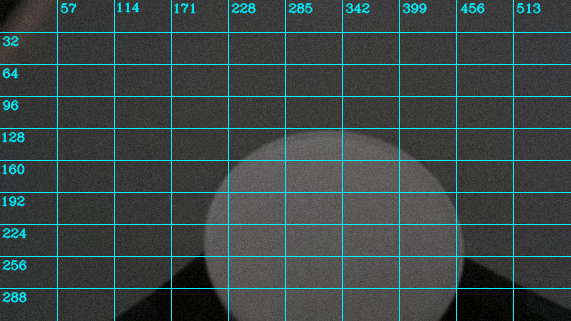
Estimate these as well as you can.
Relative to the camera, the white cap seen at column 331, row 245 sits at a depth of 8 cm.
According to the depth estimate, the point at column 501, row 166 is 21 cm from the camera.
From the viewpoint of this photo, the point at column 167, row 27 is 29 cm away.
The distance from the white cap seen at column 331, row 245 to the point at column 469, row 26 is 22 cm.
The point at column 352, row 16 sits 27 cm from the camera.
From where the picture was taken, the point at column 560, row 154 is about 21 cm away.
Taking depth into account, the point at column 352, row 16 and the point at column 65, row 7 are 20 cm apart.
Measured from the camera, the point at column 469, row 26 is 26 cm away.
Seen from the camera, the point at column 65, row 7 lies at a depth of 32 cm.
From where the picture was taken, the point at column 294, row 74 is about 26 cm away.
